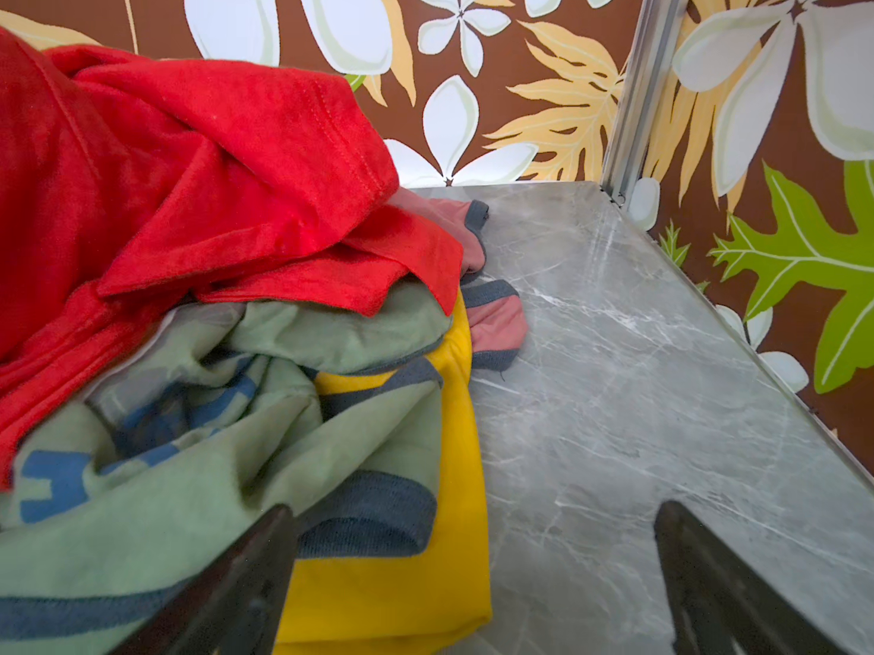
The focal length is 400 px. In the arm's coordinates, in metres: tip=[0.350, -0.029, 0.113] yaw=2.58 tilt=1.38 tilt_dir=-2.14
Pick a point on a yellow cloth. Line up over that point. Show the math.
Yellow cloth: at (397, 566)
Going straight down, the gripper lands: below the image
Offset right in the image ~ -0.026 m
Offset up in the image ~ 0.020 m
Image right, in the arm's axes = (cos(yaw), sin(yaw)) = (cos(2.58), sin(2.58)) = (-0.846, 0.533)
Image up, in the arm's axes = (-sin(yaw), cos(yaw)) = (-0.533, -0.846)
Move = offset right * image right + offset up * image up = -0.026 * (-0.846, 0.533) + 0.020 * (-0.533, -0.846) = (0.011, -0.031) m
Target = tip + move = (0.350, -0.029) + (0.011, -0.031) = (0.361, -0.060) m
Length of the move = sqrt(0.011**2 + (-0.031)**2) = 0.033 m
Lined up before the move (within 0.02 m)? 0.033 >= 0.02, so no
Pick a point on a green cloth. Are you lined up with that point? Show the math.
Green cloth: at (285, 436)
Going straight down, the gripper lands: below the image
Offset right in the image ~ -0.062 m
Offset up in the image ~ 0.038 m
Image right, in the arm's axes = (cos(yaw), sin(yaw)) = (cos(2.58), sin(2.58)) = (-0.846, 0.533)
Image up, in the arm's axes = (-sin(yaw), cos(yaw)) = (-0.533, -0.846)
Move = offset right * image right + offset up * image up = -0.062 * (-0.846, 0.533) + 0.038 * (-0.533, -0.846) = (0.032, -0.065) m
Target = tip + move = (0.350, -0.029) + (0.032, -0.065) = (0.382, -0.094) m
Length of the move = sqrt(0.032**2 + (-0.065)**2) = 0.072 m
Lined up (within 0.02 m)? 0.072 >= 0.02, so no
